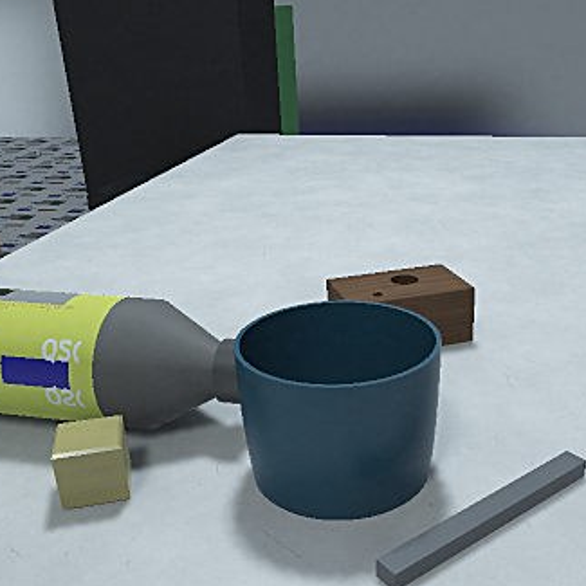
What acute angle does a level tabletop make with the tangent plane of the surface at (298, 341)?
89 deg.
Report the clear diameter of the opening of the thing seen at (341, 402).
8.0cm.
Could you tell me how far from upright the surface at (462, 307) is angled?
0 deg.
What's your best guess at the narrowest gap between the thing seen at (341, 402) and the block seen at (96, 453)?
4.9cm.
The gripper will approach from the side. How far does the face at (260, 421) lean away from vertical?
2 deg.
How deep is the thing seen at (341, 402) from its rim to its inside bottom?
5.8cm.
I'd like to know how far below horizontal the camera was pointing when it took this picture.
21 deg.
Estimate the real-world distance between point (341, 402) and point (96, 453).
10.4cm.
